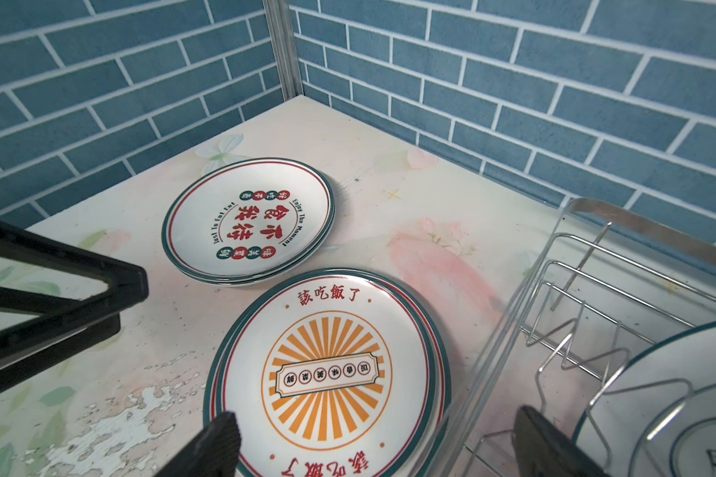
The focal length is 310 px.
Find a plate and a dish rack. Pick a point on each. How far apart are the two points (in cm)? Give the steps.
Plate: pixel (251, 219), depth ≈ 39.1 cm
Dish rack: pixel (646, 287), depth ≈ 33.2 cm
Gap in the image plane ≈ 45.9 cm
Depth gap = 39.1 − 33.2 = 5.9 cm
Total distance = √(gap in the image plane² + depth gap²) = √(45.9² + 5.9²) = 46.3 cm
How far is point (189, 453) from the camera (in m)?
0.074
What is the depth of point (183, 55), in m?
0.494
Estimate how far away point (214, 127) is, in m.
0.585
